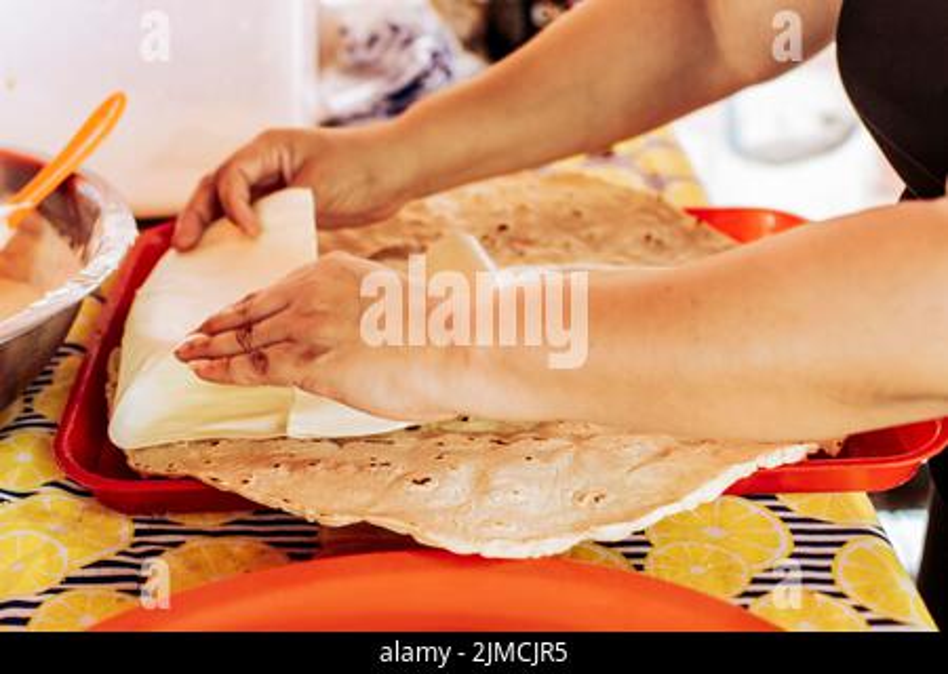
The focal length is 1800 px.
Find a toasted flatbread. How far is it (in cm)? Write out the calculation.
Pixel: (496, 458)
Opposite edges: (142, 470), (729, 243)
Span in pixels = √((729 − 142)² + (470 − 243)²) = 629 px
Real span ≈ 39.2 cm
Distance = focal length × real span / span in pixels = 1800 × 39.2 / 629 = 112.2 cm
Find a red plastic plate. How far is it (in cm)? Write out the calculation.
Pixel: (437, 597)
Opposite edges: (95, 628), (772, 628)
Span in pixels = 772 − 95 = 677 px
Real span ≈ 37.7 cm
Distance = focal length × real span / span in pixels = 1800 × 37.7 / 677 = 100.2 cm
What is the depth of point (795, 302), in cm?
97.1
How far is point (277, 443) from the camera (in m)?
1.16
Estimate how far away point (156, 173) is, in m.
1.51
